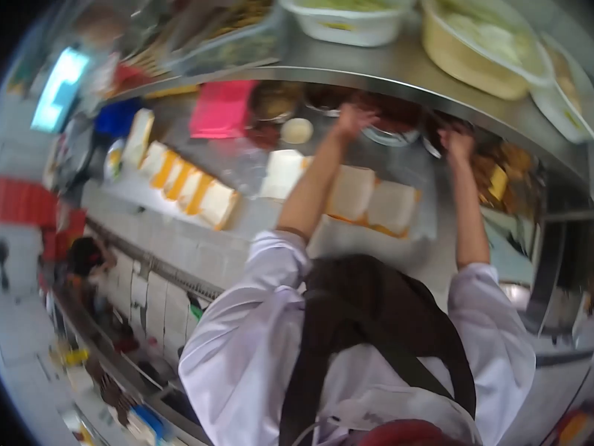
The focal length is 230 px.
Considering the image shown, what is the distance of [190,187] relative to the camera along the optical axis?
753 millimetres

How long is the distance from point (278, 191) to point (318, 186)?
10.98 inches

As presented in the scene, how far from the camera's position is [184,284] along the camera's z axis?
1805 millimetres

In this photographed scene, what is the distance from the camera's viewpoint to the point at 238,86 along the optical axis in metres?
0.71

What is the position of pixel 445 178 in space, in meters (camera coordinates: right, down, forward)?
(0.475, -0.150, 0.614)

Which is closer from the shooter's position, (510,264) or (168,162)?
(510,264)

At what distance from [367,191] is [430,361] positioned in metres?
0.49

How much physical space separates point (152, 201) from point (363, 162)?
2.829 feet

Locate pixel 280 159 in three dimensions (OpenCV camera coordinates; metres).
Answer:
(-0.055, -0.199, 0.700)

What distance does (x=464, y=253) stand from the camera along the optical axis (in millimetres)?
380

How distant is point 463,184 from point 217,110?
0.80 metres

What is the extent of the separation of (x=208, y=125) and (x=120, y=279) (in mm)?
2483

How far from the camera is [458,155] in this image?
1.276ft

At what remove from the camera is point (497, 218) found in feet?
1.77

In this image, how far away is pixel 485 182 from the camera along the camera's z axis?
54.4 centimetres

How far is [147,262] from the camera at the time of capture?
1.93m

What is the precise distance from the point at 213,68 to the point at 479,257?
0.63m

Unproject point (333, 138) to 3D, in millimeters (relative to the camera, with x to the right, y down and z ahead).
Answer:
(76, -184, 470)

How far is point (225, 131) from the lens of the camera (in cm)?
71.8
